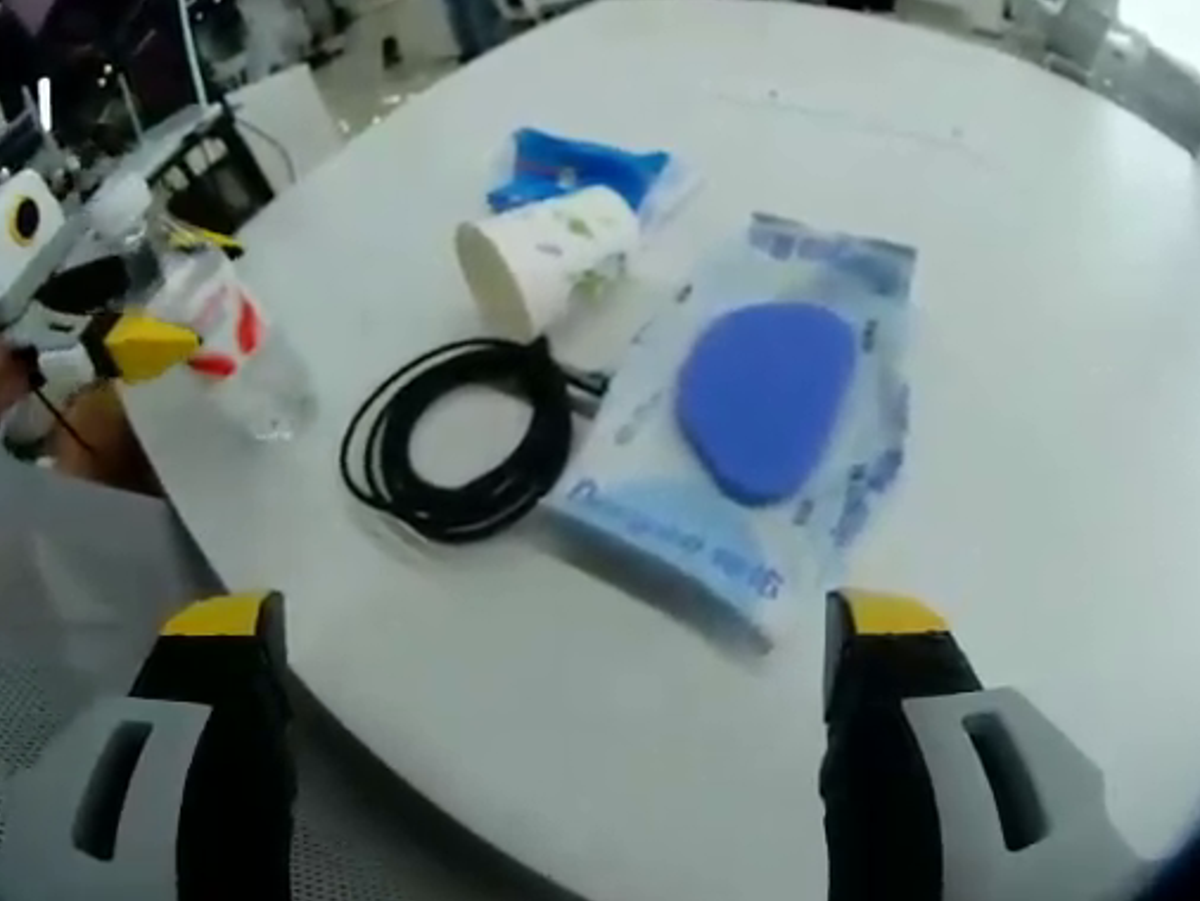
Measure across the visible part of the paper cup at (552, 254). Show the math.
Actual size ~ 5.5 cm
Edges: (538, 205), (568, 310)
Apparent size = sqrt((568 - 538)**2 + (310 - 205)**2) = 109 px
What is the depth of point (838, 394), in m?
0.196
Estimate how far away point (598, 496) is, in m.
0.188
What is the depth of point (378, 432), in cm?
25.5
